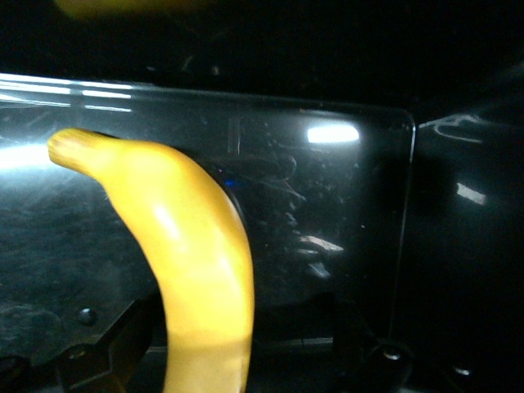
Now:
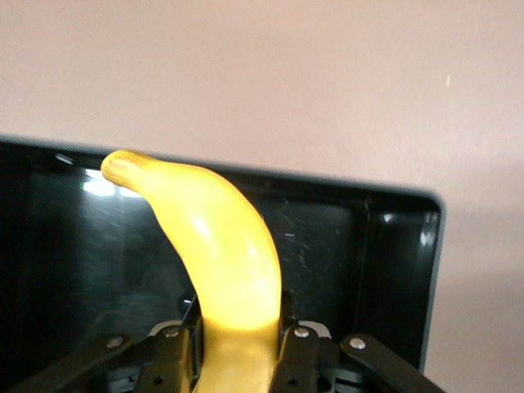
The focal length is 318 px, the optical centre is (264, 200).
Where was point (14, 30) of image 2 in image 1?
out of view
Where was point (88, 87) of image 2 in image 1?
out of view
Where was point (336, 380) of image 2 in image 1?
on the gripper
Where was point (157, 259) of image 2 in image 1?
[19, 237]
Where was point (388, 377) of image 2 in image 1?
on the gripper
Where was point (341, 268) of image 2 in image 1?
[363, 231]
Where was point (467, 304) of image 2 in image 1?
out of view
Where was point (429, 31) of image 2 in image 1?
out of view
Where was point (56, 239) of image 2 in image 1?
out of view
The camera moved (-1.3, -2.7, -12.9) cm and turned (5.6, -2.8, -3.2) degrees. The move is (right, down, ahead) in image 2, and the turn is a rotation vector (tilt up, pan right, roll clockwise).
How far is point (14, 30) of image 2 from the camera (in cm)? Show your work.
Same point in image 1: out of view, so can't triangulate
Depth ≈ 27.4 cm
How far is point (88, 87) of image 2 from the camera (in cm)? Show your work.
Same point in image 1: out of view, so can't triangulate
Depth ≈ 27.5 cm
